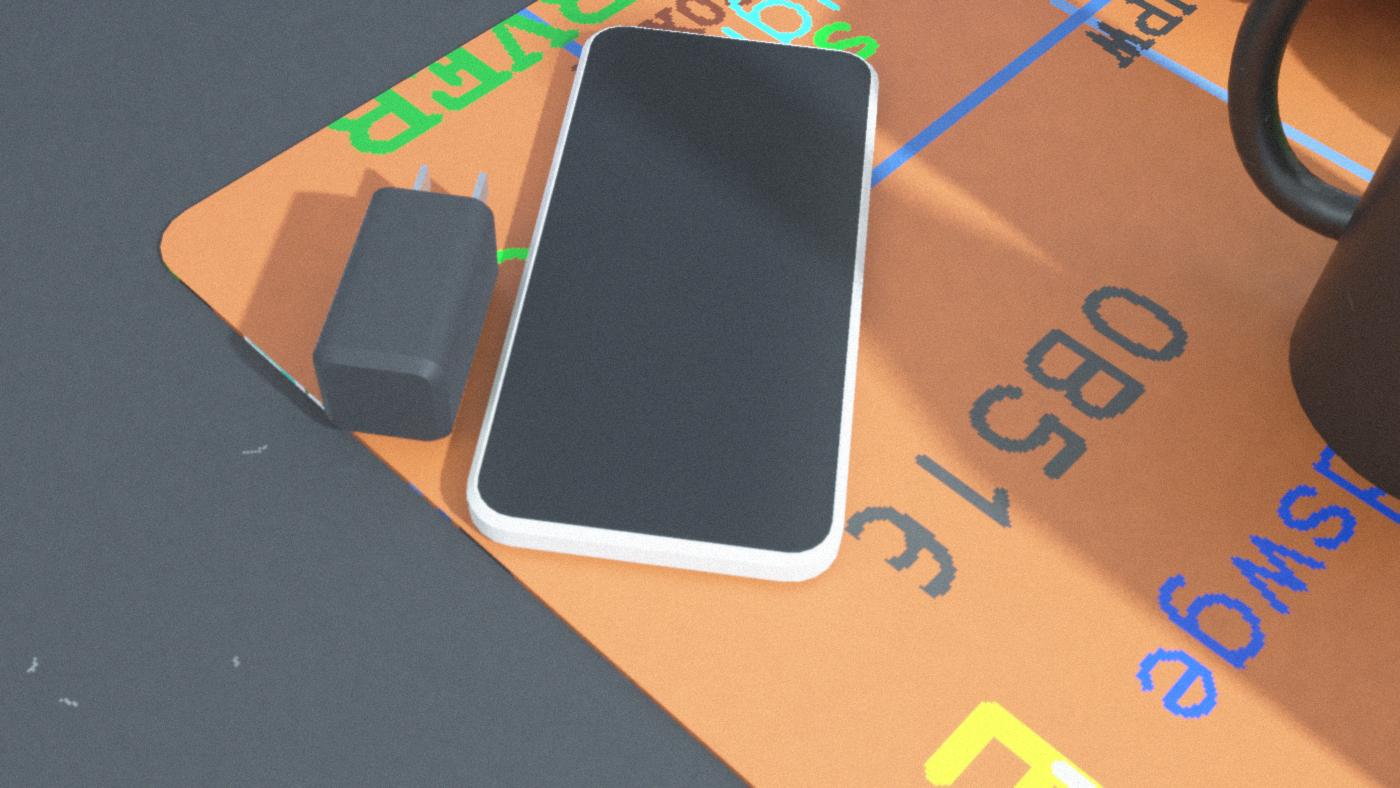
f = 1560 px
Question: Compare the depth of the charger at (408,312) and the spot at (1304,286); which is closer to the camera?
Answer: charger at (408,312)

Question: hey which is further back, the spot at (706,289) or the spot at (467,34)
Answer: spot at (467,34)

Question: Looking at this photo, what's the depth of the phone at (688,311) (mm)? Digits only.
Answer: 321

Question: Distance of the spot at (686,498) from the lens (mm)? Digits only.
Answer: 292

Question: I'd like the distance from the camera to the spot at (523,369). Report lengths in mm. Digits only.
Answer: 310

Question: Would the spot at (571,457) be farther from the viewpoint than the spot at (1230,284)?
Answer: nope

